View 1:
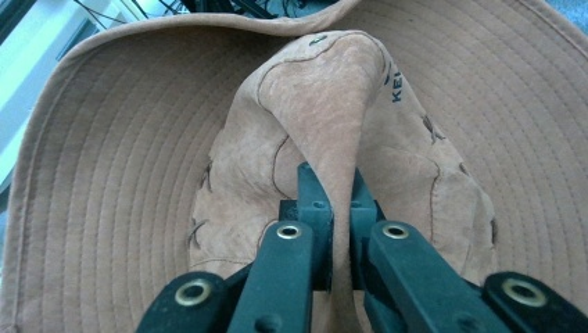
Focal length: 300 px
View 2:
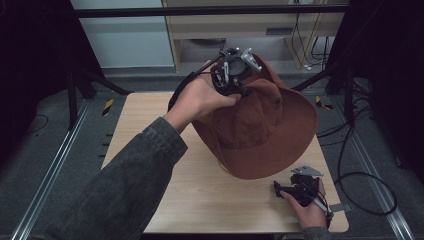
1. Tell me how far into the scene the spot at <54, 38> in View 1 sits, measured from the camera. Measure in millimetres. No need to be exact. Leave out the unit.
1083
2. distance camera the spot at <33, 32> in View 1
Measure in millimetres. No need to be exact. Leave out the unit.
1022
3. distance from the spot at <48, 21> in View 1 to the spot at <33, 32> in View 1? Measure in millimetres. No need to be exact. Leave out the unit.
61
